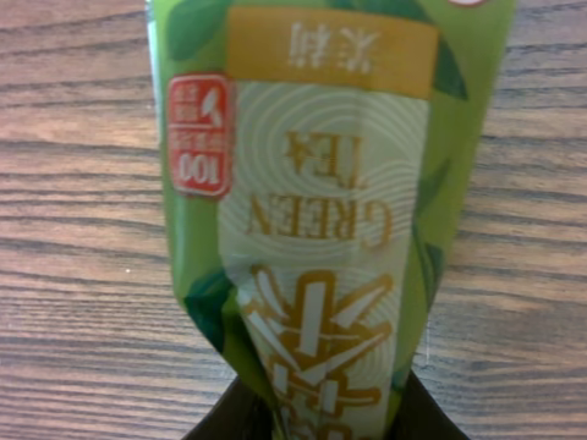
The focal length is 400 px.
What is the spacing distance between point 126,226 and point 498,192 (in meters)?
0.105

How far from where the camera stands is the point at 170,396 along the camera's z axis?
0.134 metres

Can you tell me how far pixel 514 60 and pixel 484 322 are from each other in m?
0.070

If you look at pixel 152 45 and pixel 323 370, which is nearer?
pixel 323 370

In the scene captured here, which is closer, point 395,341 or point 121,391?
point 395,341

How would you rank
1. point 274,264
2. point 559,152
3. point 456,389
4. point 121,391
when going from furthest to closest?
point 121,391 → point 456,389 → point 559,152 → point 274,264

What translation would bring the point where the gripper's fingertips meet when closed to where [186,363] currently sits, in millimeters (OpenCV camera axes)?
(-42, 11, 35)

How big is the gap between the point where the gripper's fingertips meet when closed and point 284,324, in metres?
0.041

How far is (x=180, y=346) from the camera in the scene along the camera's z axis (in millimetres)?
128

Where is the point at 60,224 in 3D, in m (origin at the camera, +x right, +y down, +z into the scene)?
(-0.069, 0.001, 0.124)

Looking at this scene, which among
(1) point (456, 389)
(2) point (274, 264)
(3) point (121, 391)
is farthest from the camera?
(3) point (121, 391)

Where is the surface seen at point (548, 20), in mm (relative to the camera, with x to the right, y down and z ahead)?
(60, -47, 88)

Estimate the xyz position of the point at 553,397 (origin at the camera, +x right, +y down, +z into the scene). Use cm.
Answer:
(7.8, 5.3, 11.2)

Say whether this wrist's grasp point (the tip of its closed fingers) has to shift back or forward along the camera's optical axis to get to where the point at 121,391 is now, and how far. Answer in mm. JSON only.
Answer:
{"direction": "forward", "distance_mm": 42}

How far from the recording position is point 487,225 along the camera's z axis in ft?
0.336

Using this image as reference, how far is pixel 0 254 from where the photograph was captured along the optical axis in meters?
0.130

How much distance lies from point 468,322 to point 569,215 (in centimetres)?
4.0

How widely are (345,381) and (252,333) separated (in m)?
0.016

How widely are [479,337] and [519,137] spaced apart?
2.26 inches

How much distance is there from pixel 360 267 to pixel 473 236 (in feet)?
0.200

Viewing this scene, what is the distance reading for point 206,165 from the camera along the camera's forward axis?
5.8cm

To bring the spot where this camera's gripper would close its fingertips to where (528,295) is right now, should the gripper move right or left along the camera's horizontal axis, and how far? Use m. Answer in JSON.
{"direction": "right", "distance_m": 0.058}

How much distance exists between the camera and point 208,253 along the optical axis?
0.062 m

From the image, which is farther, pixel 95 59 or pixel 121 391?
pixel 121 391

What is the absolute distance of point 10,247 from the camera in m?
0.129

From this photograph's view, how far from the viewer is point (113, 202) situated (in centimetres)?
11.9

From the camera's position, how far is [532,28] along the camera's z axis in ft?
0.291
